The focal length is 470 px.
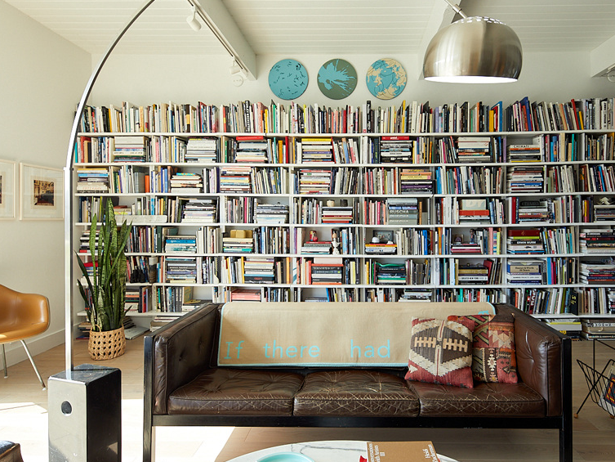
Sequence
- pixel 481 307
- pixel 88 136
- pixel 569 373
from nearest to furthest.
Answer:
pixel 569 373, pixel 481 307, pixel 88 136

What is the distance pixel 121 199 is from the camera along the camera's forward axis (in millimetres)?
5264

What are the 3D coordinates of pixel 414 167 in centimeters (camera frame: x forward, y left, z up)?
(479, -110, 65)

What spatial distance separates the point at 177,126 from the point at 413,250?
270 centimetres

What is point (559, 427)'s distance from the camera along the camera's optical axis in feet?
7.15

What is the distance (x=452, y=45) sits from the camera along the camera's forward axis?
1.68 metres

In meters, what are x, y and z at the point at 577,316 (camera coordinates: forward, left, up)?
(4.56, -2.71, -0.86)

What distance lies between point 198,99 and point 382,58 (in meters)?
2.03

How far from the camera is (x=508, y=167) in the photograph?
4.72 metres

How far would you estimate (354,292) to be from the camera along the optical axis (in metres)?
4.84

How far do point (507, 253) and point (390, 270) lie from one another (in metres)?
1.21

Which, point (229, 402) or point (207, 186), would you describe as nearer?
point (229, 402)

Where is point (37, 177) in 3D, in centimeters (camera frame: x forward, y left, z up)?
(457, 245, 49)

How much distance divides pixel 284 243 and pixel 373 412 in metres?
2.75

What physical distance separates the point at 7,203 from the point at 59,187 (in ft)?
2.36

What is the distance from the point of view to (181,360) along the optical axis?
2.50 m

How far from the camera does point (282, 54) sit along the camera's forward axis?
5135 millimetres

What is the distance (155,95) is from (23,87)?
4.08ft

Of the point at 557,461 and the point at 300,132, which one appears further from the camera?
the point at 300,132

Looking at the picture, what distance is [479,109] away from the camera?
462 centimetres

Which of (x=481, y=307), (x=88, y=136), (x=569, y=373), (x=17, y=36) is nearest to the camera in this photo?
(x=569, y=373)

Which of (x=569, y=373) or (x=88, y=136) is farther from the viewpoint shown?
(x=88, y=136)

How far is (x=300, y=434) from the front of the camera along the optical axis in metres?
2.72
